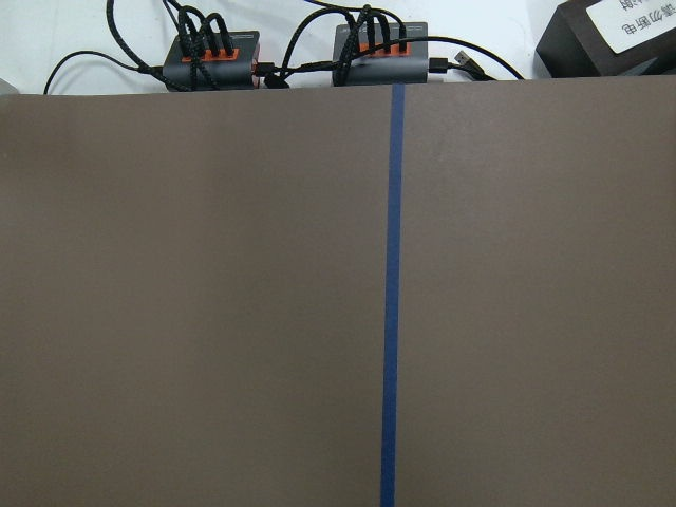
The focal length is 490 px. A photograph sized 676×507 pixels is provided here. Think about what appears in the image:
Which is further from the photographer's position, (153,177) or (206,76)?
(206,76)

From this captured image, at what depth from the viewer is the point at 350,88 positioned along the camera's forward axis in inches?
15.78

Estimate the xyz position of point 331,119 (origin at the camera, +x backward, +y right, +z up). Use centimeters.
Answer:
(-39.8, -0.6, 10.8)

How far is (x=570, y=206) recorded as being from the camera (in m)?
0.369

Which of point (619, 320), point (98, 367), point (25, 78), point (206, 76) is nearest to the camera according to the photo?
point (619, 320)

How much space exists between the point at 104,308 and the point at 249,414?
5.78 inches

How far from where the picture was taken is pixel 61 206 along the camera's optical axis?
1.349ft

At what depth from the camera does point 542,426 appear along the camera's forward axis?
0.347 m

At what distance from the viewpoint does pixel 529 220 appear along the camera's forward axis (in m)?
0.370

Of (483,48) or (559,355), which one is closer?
(559,355)

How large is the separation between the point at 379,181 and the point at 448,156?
5.7 centimetres

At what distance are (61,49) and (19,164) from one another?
0.705ft

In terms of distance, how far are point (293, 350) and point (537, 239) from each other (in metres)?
0.203

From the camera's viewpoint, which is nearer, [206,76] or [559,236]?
[559,236]

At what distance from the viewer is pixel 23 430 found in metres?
0.385

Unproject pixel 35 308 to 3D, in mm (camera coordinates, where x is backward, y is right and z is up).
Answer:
(-400, -249, -47)

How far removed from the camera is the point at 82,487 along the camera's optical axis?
0.374 m

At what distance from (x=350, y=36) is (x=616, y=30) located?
0.228m

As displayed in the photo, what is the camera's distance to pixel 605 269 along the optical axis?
359 millimetres

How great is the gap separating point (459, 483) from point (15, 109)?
0.479 meters

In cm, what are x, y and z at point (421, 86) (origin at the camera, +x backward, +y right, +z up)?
(-39.5, 6.8, 13.4)

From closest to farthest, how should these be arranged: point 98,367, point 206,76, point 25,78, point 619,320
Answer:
point 619,320 → point 98,367 → point 206,76 → point 25,78

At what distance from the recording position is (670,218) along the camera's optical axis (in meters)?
0.360
